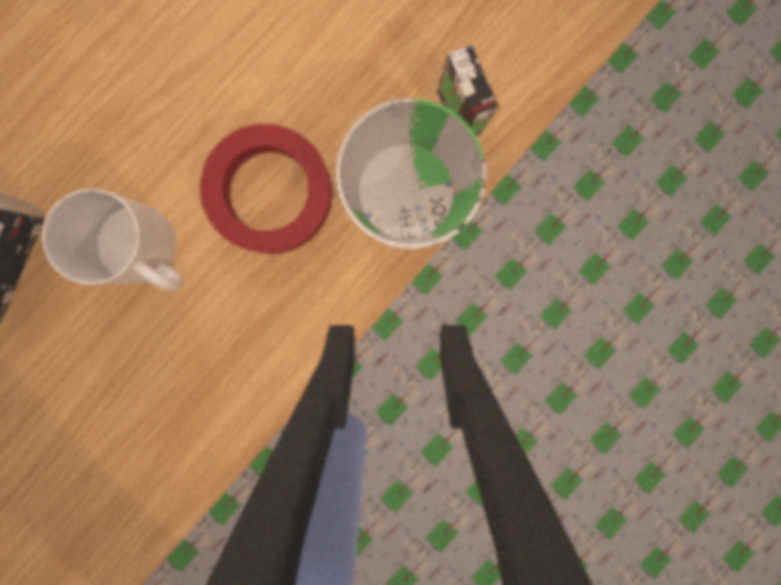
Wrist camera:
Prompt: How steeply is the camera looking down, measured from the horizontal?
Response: About 88 deg.

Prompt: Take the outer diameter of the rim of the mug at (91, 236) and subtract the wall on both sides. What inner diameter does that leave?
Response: About 2.8 inches.

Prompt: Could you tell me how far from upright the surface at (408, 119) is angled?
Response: About 9 deg.

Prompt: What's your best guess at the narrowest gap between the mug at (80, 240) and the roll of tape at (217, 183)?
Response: About 1.5 inches.

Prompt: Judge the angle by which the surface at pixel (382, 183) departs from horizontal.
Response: About 0 deg.

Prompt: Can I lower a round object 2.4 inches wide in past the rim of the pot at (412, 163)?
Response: Yes.

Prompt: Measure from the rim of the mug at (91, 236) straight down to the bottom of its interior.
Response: About 2.6 inches.

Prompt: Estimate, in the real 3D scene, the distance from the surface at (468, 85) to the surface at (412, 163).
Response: About 3.6 inches.

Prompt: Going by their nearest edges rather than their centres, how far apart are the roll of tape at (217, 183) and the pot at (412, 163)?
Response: About 0.7 inches.

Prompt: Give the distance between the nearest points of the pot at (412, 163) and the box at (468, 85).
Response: About 0.3 inches.

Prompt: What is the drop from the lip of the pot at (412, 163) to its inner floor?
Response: About 2.8 inches.

